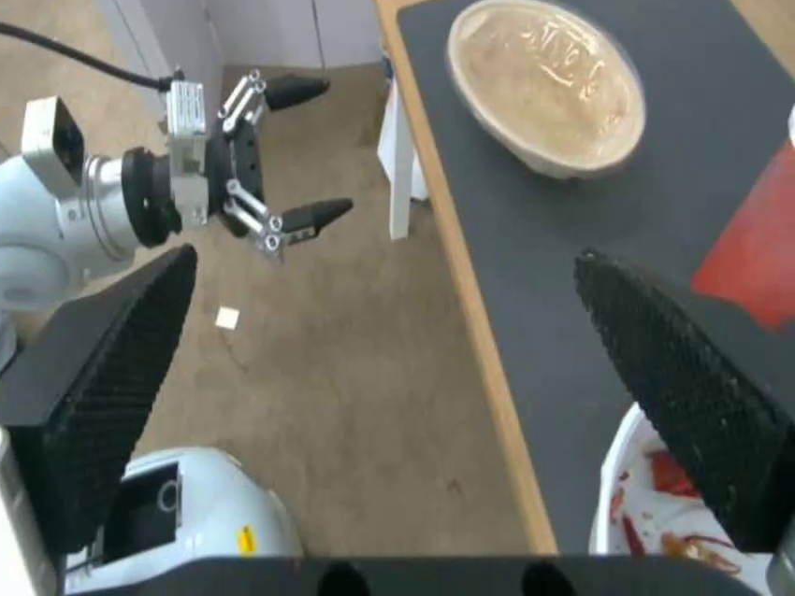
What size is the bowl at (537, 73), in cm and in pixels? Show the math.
True size ≈ 21.2 cm
Edges: (464, 10), (631, 154)
Size in pixels = √((631 - 464)² + (154 - 10)²) = 221 px
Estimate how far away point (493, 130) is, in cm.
44.5
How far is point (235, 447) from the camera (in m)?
1.21
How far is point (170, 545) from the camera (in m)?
0.88
